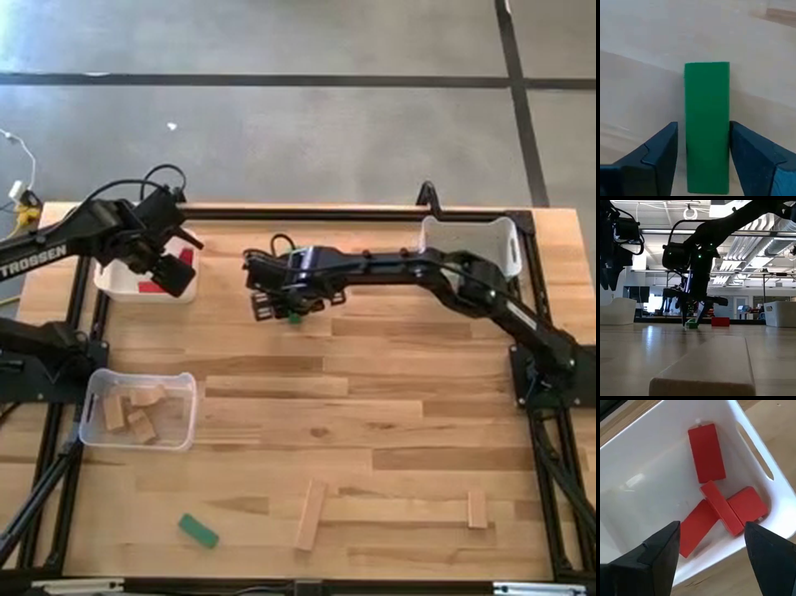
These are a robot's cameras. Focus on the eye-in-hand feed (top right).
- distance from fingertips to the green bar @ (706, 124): 0.016 metres
